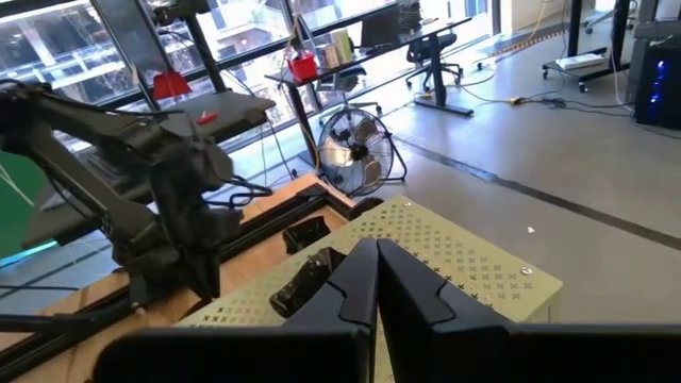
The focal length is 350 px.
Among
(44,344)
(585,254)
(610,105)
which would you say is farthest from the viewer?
(610,105)

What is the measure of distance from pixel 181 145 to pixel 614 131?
2837mm

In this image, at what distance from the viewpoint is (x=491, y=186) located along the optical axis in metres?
2.188

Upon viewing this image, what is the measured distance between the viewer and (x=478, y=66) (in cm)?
419.2

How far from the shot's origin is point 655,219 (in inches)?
64.57

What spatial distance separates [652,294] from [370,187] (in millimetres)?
1533

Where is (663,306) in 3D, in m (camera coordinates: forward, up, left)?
(1.289, -0.432, -1.191)

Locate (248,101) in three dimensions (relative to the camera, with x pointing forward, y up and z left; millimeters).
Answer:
(1223, 323, 353)

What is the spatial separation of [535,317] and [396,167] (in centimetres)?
242.5

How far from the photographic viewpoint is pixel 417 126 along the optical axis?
325.7cm

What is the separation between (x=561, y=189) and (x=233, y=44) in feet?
10.305

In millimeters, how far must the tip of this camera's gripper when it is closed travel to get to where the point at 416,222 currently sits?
318

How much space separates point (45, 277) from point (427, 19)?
146.10 inches

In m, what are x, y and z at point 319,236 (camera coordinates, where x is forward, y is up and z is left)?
(0.659, -0.084, 0.053)

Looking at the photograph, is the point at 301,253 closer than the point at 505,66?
Yes

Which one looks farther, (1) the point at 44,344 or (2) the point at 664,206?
(2) the point at 664,206

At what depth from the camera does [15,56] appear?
2795 mm

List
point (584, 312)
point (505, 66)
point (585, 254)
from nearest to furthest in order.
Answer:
point (584, 312) → point (585, 254) → point (505, 66)

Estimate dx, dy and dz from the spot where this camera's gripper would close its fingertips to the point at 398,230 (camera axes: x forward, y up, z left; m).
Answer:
(0.306, -0.027, -0.051)

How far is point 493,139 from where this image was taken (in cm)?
269.3

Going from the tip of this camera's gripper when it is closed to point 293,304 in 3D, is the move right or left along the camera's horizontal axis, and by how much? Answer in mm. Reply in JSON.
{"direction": "left", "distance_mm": 62}

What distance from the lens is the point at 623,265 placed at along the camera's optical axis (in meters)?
1.475

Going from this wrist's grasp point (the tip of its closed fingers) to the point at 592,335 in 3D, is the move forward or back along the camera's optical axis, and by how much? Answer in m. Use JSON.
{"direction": "back", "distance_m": 0.074}

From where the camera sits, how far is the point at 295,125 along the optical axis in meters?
3.701

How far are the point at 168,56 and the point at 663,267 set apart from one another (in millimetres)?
2010

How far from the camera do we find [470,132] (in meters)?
2.887
